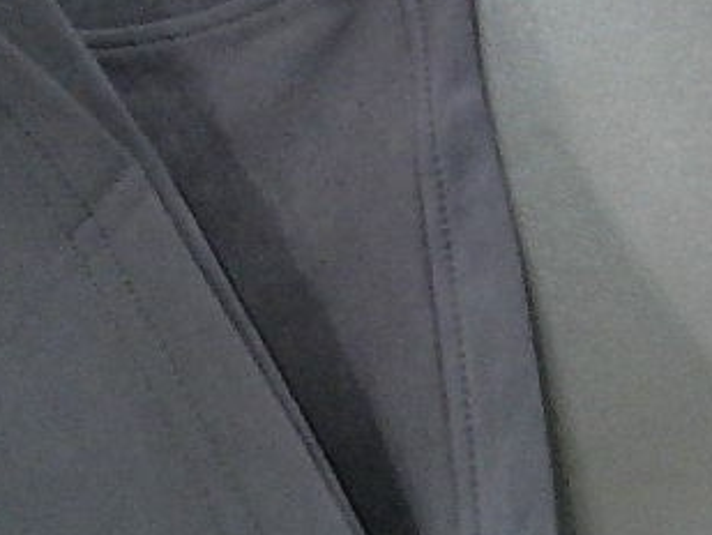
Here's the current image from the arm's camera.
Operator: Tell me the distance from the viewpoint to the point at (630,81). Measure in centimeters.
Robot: around 19.6 cm
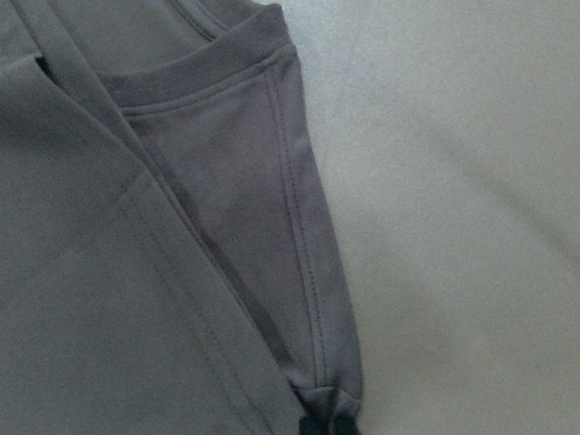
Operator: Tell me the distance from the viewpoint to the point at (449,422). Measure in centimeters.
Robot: around 14.9 cm
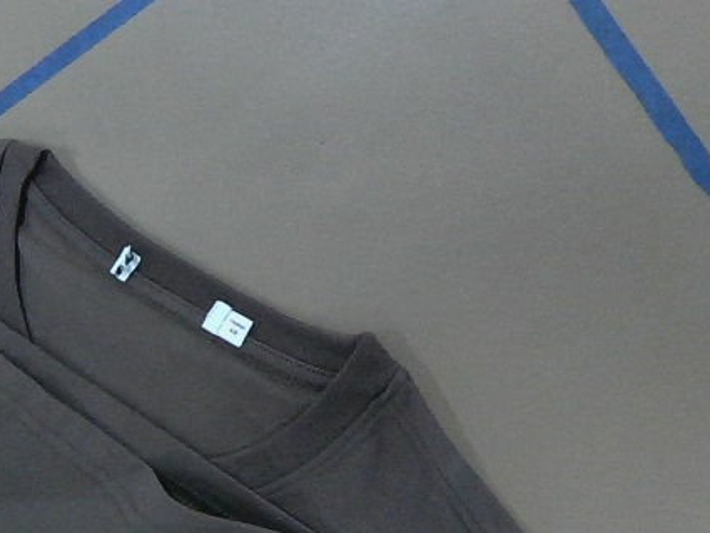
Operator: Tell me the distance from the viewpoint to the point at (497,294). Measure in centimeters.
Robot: around 30.2 cm
